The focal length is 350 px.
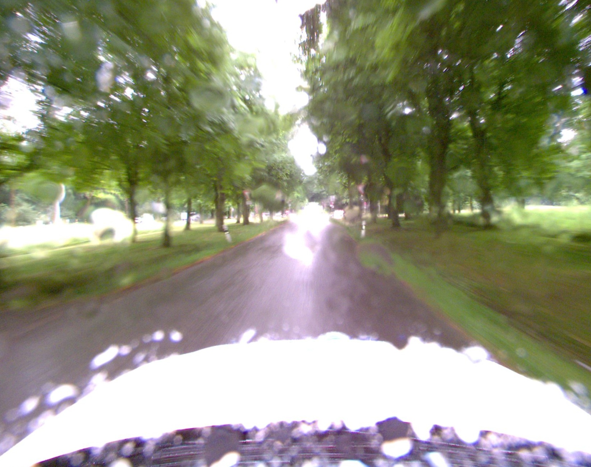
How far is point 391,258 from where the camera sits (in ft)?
35.2

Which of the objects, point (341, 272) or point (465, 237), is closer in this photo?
point (341, 272)

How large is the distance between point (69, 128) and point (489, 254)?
1811 cm

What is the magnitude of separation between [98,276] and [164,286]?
318 centimetres

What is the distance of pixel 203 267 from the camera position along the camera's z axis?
33.8 feet

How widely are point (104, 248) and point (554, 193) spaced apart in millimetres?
24166

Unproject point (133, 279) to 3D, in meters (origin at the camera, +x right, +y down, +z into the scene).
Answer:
(-4.01, 1.11, 9.02)

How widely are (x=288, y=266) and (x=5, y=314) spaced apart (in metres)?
5.73

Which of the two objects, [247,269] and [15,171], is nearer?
[247,269]

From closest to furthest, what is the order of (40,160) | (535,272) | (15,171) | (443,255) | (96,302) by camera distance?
(96,302) → (535,272) → (443,255) → (40,160) → (15,171)

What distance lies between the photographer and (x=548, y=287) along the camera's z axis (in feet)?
22.2

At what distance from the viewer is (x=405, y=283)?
7352mm

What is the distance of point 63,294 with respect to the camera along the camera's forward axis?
28.0 feet

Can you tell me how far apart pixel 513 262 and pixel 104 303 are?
32.2 ft

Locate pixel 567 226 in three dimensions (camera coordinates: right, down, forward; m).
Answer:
(13.12, -0.35, 16.20)

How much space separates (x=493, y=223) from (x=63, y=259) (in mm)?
21815

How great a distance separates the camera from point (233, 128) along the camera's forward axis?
14.2 meters

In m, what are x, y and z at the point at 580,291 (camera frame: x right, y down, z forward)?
(5.20, 1.03, 6.20)

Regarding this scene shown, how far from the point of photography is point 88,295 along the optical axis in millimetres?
7762

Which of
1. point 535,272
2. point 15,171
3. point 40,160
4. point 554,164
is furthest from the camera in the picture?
point 15,171

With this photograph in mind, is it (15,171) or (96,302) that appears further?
(15,171)

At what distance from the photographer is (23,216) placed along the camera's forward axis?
7921 cm

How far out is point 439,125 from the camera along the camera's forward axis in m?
15.3
